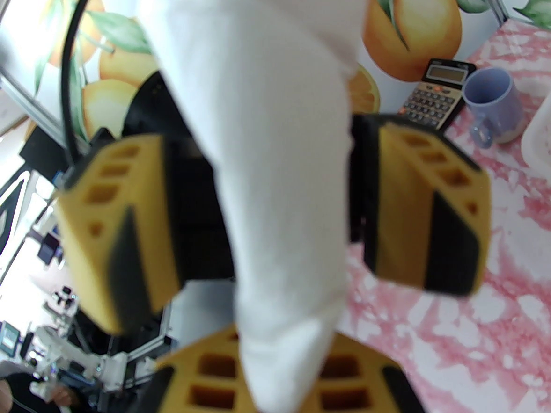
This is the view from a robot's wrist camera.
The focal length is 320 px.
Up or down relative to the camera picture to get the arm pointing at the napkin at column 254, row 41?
up
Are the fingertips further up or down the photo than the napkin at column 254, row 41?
down
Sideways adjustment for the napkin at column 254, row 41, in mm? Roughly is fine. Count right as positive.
-7
